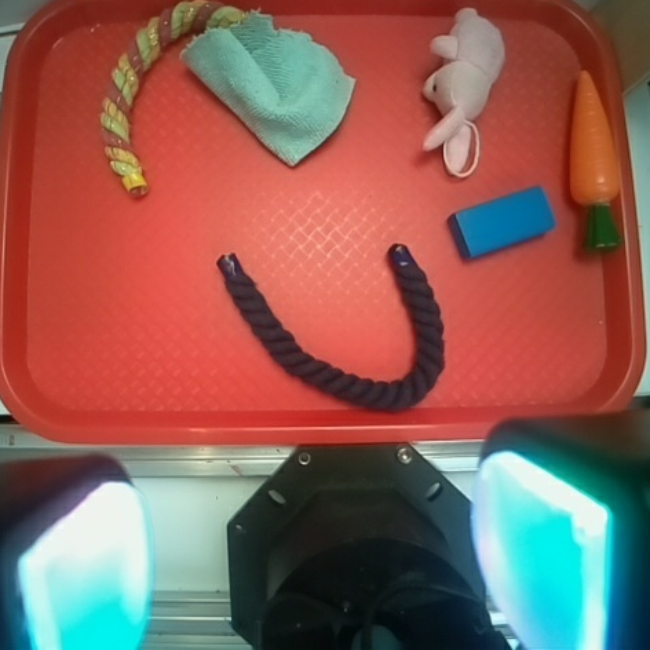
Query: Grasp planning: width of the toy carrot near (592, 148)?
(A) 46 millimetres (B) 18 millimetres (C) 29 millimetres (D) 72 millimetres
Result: (C) 29 millimetres
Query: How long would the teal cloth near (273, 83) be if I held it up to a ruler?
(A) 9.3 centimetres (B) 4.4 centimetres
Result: (A) 9.3 centimetres
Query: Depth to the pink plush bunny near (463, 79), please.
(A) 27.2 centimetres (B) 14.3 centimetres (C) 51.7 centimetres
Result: (A) 27.2 centimetres
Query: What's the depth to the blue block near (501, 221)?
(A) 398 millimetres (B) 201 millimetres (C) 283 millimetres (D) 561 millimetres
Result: (C) 283 millimetres
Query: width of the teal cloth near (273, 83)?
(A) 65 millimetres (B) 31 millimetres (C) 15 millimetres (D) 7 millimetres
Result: (A) 65 millimetres
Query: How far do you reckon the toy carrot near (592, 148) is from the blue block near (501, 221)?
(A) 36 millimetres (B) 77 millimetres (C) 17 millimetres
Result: (B) 77 millimetres
